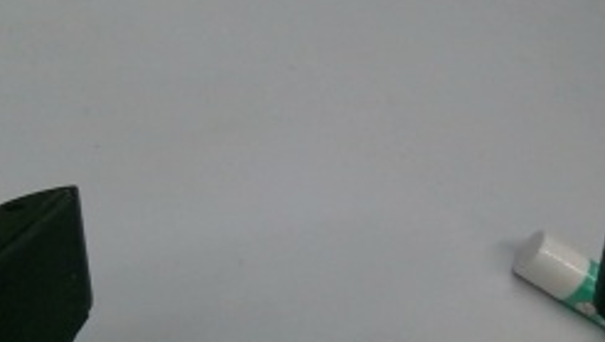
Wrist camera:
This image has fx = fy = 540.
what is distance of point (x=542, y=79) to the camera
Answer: I'd estimate 0.401 m.
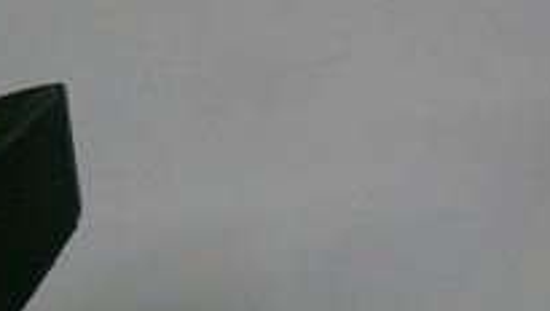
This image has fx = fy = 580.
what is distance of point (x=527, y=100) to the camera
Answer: I'd estimate 0.280 m.
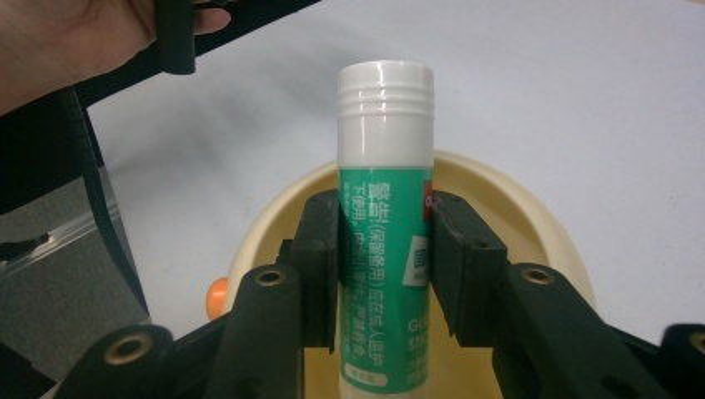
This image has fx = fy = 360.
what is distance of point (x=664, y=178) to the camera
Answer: I'd estimate 0.211 m.
